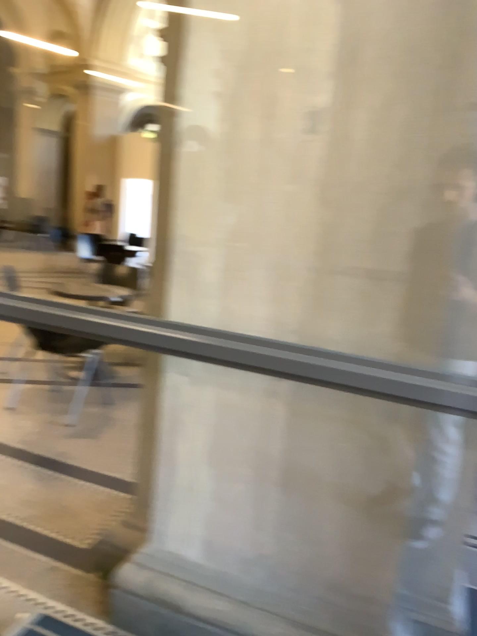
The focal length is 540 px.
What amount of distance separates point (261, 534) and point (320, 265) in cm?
89

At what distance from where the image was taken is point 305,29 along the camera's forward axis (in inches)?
57.1

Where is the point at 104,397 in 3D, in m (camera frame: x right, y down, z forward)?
(-0.98, 0.59, 3.90)

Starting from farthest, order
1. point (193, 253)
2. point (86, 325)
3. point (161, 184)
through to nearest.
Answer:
point (161, 184)
point (193, 253)
point (86, 325)

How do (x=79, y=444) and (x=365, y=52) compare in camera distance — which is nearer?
(x=365, y=52)

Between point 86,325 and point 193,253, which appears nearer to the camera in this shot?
point 86,325

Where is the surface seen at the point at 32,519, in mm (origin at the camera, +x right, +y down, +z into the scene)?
(-946, 927, 2443)

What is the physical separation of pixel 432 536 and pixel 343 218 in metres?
1.05

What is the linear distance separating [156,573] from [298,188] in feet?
4.49

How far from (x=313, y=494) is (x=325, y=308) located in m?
0.58

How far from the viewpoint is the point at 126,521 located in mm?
2135

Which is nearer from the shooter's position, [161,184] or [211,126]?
[211,126]

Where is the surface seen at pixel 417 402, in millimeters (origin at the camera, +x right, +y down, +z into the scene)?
(365, 177, 1100)

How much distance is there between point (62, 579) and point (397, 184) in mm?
1883

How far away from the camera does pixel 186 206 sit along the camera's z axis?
5.44 feet

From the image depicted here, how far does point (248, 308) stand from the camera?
5.35ft

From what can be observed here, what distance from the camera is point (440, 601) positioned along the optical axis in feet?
5.65

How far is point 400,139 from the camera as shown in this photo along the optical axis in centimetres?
141

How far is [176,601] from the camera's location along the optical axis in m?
1.78

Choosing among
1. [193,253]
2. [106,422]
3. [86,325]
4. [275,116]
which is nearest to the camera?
[86,325]

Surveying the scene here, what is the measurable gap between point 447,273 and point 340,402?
47 centimetres

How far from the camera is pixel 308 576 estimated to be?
169 centimetres

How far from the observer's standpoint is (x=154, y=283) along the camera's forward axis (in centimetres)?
202
